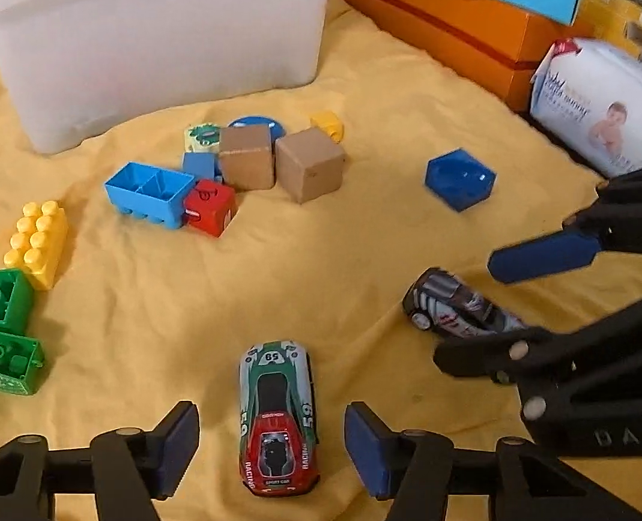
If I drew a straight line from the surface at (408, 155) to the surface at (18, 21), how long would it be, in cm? about 25.6 centimeters
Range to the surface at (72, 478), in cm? about 7.7 centimeters
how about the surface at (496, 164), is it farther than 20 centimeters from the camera yes
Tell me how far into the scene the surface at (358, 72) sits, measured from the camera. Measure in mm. about 359 millimeters
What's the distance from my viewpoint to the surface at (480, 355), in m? about 0.154 meters
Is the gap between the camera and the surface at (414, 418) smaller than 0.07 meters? no
